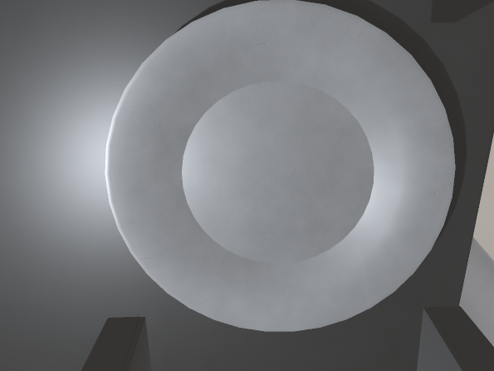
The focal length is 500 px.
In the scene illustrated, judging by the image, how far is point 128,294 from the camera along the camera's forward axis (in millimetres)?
407

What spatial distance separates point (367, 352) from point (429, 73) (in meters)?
0.231

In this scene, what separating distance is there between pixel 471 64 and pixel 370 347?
0.235 m

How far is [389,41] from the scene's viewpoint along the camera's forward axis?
311mm

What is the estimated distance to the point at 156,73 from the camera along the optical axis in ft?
1.078

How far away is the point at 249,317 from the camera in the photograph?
15.25 inches

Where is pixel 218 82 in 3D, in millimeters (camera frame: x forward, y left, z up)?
(338, 19, 70)

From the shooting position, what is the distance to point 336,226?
0.372m

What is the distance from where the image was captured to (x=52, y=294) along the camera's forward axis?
0.412 meters

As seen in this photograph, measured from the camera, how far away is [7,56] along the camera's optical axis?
0.348m

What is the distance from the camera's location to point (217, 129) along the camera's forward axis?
0.352m

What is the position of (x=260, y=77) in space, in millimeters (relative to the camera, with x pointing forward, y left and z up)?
(337, -9, 73)

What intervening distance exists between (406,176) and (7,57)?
29.1 cm

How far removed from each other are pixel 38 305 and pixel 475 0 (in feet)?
1.316

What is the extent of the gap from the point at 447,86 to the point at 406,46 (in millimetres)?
40

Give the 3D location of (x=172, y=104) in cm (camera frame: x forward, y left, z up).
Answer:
(34.2, 5.1, 5.5)

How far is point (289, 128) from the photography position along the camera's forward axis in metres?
0.349

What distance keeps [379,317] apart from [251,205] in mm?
144
